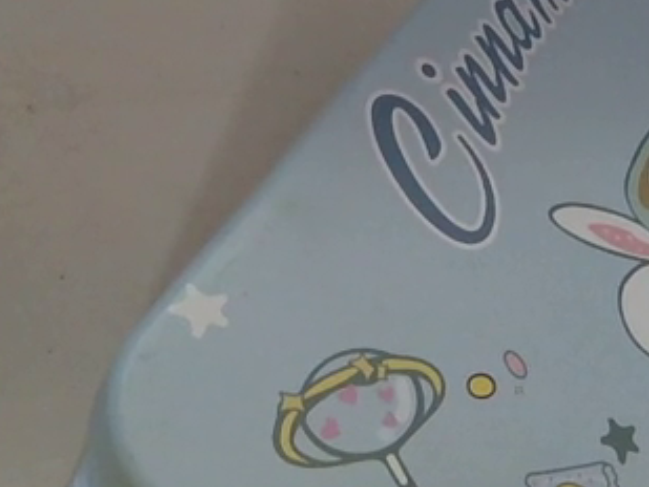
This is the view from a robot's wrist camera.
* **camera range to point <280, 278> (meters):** 0.097
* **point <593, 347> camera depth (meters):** 0.113
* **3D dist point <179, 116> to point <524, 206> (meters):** 0.095
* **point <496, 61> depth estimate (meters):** 0.128
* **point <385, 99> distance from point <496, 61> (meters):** 0.023
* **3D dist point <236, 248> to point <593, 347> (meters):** 0.052
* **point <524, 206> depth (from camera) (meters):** 0.118
